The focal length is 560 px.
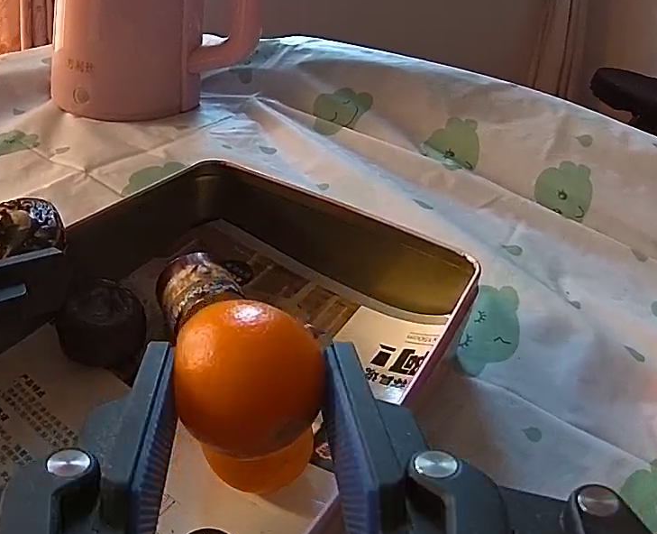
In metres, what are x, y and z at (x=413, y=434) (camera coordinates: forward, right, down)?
(0.093, 0.015, 0.029)

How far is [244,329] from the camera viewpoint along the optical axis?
110mm

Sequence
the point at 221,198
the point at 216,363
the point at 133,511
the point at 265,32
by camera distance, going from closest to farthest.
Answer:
the point at 133,511, the point at 216,363, the point at 221,198, the point at 265,32

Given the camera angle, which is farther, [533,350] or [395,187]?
[395,187]

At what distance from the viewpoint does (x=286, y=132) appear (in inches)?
16.13

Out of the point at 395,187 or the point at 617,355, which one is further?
the point at 395,187

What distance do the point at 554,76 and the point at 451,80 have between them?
1.993 m

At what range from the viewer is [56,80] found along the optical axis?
416mm

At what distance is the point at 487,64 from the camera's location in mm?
1969

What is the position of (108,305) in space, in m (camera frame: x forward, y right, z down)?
(0.203, -0.085, 0.016)

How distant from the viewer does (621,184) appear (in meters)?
0.361

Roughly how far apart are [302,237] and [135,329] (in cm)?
10.0

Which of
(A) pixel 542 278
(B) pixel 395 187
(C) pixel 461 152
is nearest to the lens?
(A) pixel 542 278

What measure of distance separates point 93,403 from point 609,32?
8.637ft

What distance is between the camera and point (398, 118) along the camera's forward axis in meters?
0.426

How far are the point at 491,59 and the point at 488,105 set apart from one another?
1765 mm

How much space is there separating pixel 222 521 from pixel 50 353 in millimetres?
102

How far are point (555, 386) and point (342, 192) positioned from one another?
0.186 m

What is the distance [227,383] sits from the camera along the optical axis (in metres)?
0.104

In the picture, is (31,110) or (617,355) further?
(31,110)

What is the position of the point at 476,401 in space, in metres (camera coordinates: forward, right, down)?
(0.223, 0.063, 0.057)

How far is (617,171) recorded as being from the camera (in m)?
0.365

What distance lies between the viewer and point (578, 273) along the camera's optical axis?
318 millimetres
